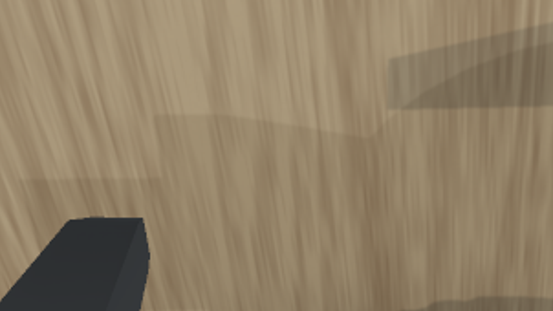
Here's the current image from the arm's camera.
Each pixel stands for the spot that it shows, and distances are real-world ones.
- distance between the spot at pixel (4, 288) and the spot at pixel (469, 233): 6.6 centimeters
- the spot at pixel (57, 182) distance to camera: 13.0 centimeters
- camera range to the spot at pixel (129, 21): 11.3 centimeters
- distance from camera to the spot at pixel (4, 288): 14.4 centimeters
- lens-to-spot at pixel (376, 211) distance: 13.2 centimeters
